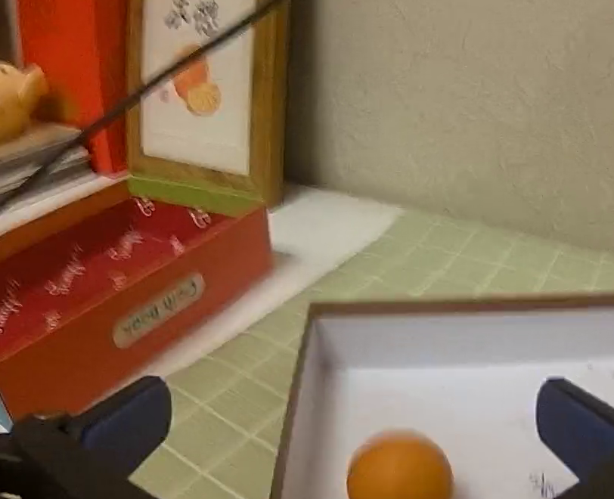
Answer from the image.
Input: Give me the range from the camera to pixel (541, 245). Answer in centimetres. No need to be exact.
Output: 44 centimetres
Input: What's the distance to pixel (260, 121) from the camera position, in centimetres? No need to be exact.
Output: 54 centimetres
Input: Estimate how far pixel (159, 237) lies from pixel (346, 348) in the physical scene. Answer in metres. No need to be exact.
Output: 0.25 metres
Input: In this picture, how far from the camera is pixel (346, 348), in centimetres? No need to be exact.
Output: 32 centimetres
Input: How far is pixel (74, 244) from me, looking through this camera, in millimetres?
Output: 471 millimetres
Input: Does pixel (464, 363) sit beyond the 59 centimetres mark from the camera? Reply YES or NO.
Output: NO
